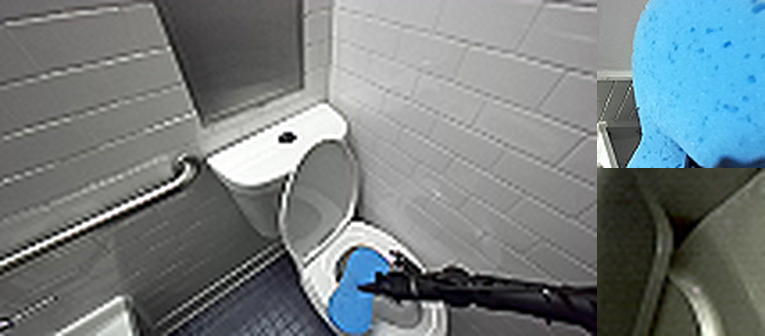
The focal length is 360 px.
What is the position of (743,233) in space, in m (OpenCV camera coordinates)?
(0.031, -0.009, 0.189)

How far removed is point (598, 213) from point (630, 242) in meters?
0.025

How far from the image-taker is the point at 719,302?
7.49 inches

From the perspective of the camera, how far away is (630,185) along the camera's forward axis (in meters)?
0.204

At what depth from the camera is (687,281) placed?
0.201 meters

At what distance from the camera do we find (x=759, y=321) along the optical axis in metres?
0.177

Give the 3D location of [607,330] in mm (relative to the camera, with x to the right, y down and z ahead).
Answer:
(-44, 46, 206)

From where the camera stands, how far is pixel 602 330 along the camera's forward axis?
20.7 centimetres

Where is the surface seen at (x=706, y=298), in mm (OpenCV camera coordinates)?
(14, 25, 194)

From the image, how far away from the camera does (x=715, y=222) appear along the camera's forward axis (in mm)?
199

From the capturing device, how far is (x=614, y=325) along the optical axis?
0.205 meters

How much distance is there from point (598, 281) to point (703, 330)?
0.066m

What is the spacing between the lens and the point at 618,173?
206mm

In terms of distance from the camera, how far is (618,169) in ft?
0.677
